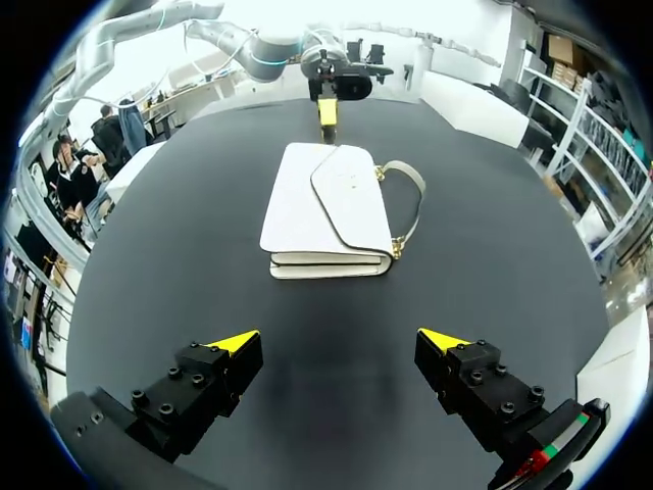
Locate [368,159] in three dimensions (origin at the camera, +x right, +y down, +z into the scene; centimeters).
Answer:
(4.3, -13.4, 28.6)

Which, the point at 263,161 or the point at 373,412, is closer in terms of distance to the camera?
the point at 373,412

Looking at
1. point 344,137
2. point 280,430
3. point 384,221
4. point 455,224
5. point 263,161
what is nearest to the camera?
point 280,430

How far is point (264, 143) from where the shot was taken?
41.6 cm

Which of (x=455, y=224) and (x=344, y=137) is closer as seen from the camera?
(x=455, y=224)

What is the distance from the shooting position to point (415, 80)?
5.550 ft

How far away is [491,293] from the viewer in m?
0.232

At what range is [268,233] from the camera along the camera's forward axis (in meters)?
0.200

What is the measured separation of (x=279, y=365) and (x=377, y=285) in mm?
136

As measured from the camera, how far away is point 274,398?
0.166 meters

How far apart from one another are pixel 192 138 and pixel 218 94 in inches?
95.37

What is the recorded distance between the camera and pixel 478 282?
241 mm

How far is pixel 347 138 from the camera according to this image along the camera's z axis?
0.426 meters

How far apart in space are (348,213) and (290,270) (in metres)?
0.088

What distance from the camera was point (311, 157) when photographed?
0.273 meters

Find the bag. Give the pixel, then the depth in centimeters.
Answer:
[328,209], 21.8 centimeters

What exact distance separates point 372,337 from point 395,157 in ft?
1.112

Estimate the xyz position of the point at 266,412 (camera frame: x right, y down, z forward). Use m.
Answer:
(-0.069, 0.152, 0.157)
